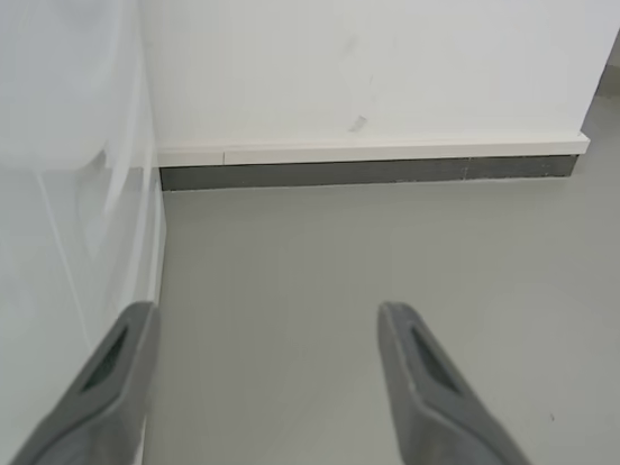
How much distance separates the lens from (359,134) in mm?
902

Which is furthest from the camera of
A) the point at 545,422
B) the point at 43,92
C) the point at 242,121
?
the point at 242,121

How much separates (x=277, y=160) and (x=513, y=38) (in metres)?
0.380

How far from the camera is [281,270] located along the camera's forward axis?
30.63 inches

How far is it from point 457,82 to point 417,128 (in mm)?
87

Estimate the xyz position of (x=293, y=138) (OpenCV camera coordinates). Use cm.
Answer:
(-2.8, -14.7, 89.4)

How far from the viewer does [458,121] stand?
0.910m

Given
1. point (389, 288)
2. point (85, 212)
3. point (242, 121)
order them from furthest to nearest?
point (242, 121) > point (389, 288) > point (85, 212)

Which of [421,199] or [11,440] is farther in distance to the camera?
[421,199]

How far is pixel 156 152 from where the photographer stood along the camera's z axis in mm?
845

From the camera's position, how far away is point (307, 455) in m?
0.549

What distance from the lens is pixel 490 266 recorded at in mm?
806

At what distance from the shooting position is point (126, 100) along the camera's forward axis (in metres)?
0.565

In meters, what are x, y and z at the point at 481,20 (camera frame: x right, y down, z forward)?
(0.235, -0.293, 0.823)

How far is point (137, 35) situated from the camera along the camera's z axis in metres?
0.675

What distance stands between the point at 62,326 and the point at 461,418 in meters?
0.262

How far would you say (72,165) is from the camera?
335mm

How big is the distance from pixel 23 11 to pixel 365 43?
2.016 ft

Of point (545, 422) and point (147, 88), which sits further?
point (147, 88)

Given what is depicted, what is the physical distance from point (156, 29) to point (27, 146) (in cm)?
56.9

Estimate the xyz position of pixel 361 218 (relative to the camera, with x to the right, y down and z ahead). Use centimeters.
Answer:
(7.8, -2.1, 88.3)

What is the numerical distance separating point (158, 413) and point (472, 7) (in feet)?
2.211

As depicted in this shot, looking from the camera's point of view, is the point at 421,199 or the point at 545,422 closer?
the point at 545,422
